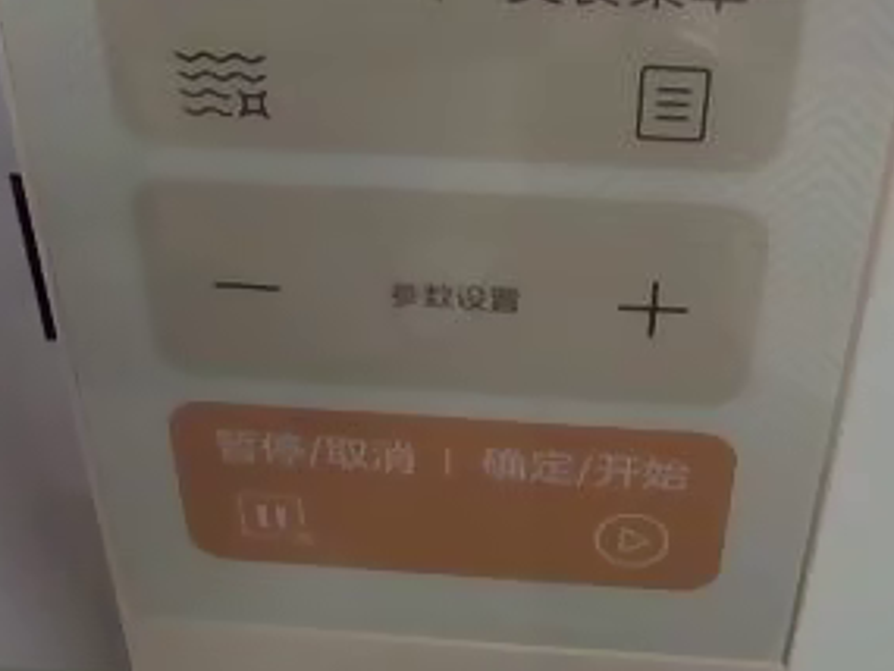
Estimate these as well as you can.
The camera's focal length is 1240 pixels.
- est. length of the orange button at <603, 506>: 6 centimeters
